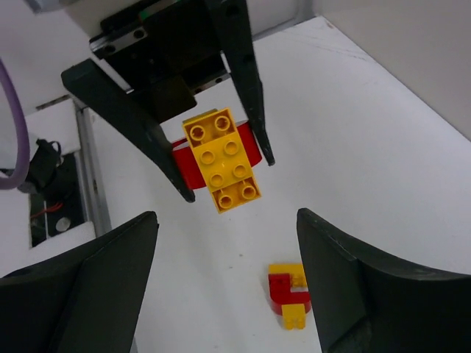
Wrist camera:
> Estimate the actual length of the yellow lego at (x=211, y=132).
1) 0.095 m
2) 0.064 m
2
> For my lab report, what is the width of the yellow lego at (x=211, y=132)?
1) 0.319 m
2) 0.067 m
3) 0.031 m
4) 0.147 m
3
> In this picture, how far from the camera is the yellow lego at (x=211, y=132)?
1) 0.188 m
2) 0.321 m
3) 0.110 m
1
